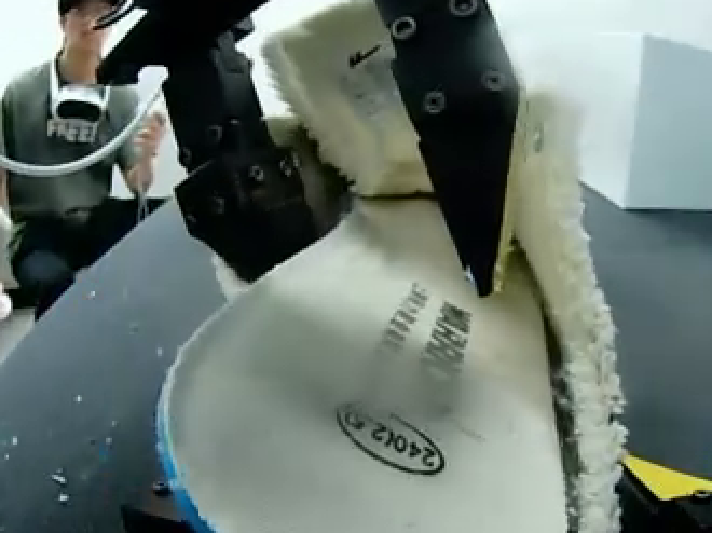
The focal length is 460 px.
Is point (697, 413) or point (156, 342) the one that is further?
point (156, 342)

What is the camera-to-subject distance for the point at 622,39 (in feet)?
0.91

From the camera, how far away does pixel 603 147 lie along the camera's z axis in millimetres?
331

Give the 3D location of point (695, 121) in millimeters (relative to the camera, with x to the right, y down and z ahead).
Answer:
(260, -124, 275)

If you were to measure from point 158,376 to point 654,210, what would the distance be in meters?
0.36

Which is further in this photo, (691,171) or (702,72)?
(691,171)

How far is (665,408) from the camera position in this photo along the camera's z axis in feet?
0.42

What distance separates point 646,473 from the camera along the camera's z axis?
7.6cm

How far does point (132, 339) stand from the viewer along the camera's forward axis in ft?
0.67

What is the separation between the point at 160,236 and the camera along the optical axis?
1.082ft

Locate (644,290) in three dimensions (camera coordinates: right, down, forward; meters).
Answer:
(0.148, 0.010, 0.202)

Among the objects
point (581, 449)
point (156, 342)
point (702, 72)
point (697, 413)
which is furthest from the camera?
point (702, 72)

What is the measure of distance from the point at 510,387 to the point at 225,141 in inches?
3.55

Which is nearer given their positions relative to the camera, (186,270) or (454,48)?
(454,48)

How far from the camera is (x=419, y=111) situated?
0.09m

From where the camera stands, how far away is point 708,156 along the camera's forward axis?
28.7 cm

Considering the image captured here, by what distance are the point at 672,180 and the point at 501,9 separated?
116.0cm

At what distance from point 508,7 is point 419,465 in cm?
145.8

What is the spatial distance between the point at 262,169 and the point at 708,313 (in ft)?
0.70

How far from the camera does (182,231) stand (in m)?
0.33

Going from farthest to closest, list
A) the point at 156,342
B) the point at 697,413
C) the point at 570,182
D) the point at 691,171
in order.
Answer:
the point at 691,171, the point at 156,342, the point at 697,413, the point at 570,182

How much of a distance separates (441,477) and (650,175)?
1.091ft

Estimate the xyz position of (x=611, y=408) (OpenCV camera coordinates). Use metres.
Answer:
(0.049, 0.028, 0.075)
